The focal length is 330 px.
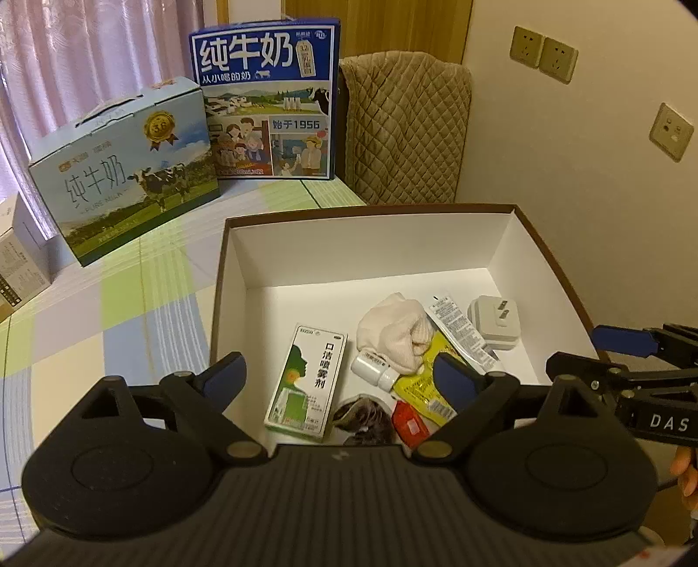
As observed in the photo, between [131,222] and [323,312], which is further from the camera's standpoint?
[131,222]

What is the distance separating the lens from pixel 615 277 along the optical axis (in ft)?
1.850

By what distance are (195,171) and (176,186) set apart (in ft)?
0.122

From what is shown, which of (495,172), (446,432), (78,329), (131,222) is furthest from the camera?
(495,172)

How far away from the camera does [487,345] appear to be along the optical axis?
0.335 metres

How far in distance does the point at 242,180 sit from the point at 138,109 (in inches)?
9.81

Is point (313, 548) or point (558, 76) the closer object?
point (313, 548)

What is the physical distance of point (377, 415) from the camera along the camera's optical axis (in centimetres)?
28.1

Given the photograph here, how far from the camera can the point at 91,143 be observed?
1.014 ft

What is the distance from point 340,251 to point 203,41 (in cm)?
38.0

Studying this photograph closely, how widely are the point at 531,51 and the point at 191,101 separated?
2.357ft

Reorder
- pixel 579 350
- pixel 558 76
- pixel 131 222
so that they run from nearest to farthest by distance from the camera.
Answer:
1. pixel 579 350
2. pixel 131 222
3. pixel 558 76

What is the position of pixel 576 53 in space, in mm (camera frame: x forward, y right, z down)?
(424, 500, -476)

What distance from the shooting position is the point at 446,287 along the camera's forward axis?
419 millimetres

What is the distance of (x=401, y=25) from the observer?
54.1cm

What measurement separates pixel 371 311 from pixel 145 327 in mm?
283

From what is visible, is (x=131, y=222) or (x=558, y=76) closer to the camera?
(x=131, y=222)

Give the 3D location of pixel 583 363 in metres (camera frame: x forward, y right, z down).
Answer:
(0.145, 0.140, 0.049)

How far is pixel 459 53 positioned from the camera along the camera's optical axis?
666 mm

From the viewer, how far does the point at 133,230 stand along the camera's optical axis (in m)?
0.440

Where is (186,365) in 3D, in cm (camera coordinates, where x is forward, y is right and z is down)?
(33.2, -17.5, 9.9)

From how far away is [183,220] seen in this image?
0.486 m

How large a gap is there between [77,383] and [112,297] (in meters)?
0.137
